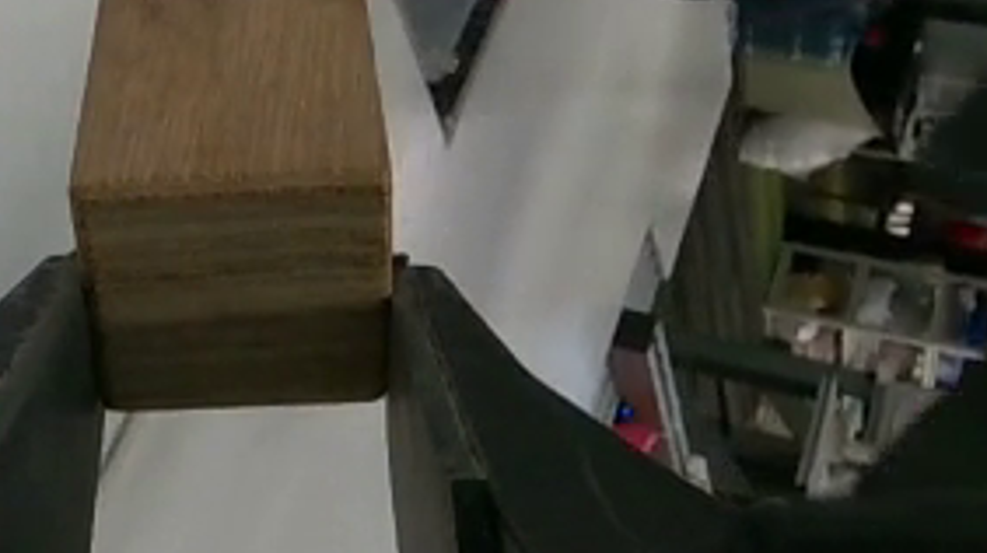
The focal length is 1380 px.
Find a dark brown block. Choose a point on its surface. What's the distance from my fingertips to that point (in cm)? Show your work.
Where the fingertips would meet: pixel (241, 288), depth ≈ 14.9 cm
Dark brown block: pixel (232, 166), depth ≈ 12.7 cm
Forward = object depth - fingertip depth = 12.7 - 14.9 = -2.2 cm
Right of the fingertips ≈ 0.0 cm
Down from the fingertips ≈ -1.4 cm
Distance = √(forward² + right² + down²) = √((-2.2)² + 0.0² + (-1.4)²) = 2.6 cm
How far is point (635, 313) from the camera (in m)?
0.994
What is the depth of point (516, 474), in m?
0.085
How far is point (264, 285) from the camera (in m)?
0.133
